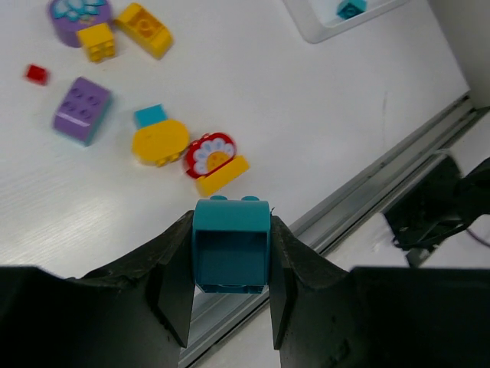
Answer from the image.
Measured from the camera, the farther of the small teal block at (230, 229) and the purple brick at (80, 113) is the purple brick.
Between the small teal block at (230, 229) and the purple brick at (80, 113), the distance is 9.8 in.
